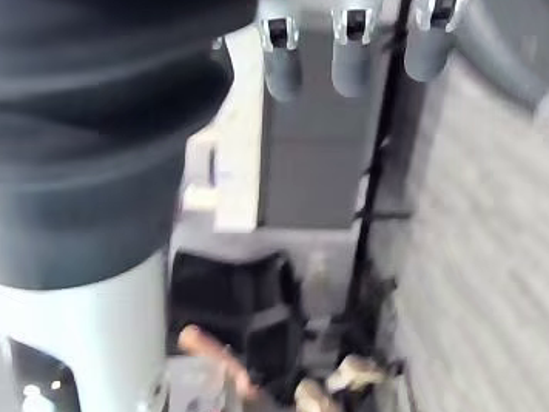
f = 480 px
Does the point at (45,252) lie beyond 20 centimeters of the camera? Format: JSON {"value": false}
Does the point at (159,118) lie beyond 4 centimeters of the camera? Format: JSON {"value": true}
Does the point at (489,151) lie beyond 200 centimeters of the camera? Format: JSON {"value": false}
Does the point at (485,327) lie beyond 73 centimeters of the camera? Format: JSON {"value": true}
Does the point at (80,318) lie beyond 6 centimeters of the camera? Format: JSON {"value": true}
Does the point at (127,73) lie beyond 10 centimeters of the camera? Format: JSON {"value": false}
